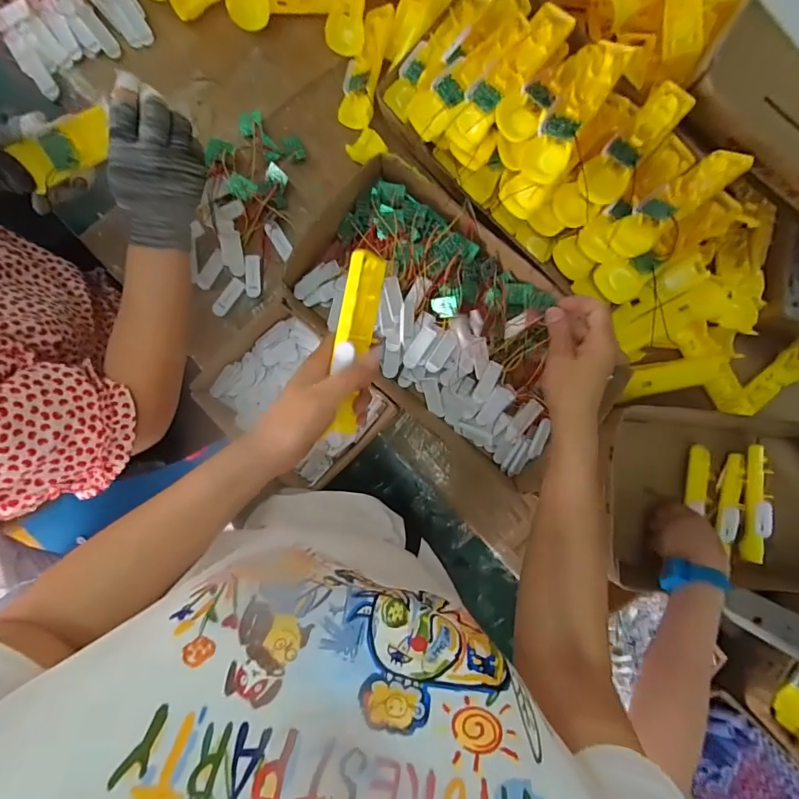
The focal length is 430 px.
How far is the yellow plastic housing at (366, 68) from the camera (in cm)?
59.4
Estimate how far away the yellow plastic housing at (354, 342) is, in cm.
39.2
